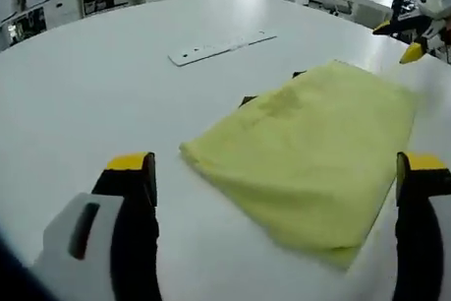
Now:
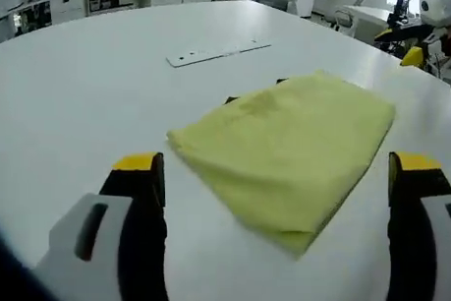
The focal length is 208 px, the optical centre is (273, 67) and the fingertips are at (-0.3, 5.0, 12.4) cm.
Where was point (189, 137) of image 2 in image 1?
[206, 150]
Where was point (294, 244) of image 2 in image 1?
[342, 262]
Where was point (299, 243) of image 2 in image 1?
[346, 260]
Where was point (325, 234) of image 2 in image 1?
[367, 246]
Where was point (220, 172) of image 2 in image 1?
[248, 189]
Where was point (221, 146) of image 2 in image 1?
[244, 156]
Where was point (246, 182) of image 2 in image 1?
[277, 198]
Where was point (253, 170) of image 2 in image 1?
[285, 182]
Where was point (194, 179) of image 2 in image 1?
[218, 198]
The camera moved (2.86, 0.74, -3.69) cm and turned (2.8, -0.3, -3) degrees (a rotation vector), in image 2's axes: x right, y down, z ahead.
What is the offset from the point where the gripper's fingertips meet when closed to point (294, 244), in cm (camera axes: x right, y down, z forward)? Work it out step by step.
Same point in image 1: (342, 262)
Lens distortion: too large to triangulate
Estimated depth ≈ 14.3 cm
Right of the camera ≈ 2.0 cm
Down from the camera ≈ 16.9 cm
From the fingertips = (right, down, depth) - fingertips = (2.0, 16.9, 14.3) - (-0.3, 5.0, 12.4) = (2.3, 11.9, 1.9) cm
Between the fingers? no
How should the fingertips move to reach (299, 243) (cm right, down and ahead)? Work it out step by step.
Same point in image 1: (346, 260)
Lens distortion: too large to triangulate
Estimated depth ≈ 14.5 cm
Right of the camera ≈ 2.4 cm
Down from the camera ≈ 16.9 cm
From the fingertips = (right, down, depth) - fingertips = (2.4, 16.9, 14.5) - (-0.3, 5.0, 12.4) = (2.7, 11.9, 2.1) cm
Between the fingers? no
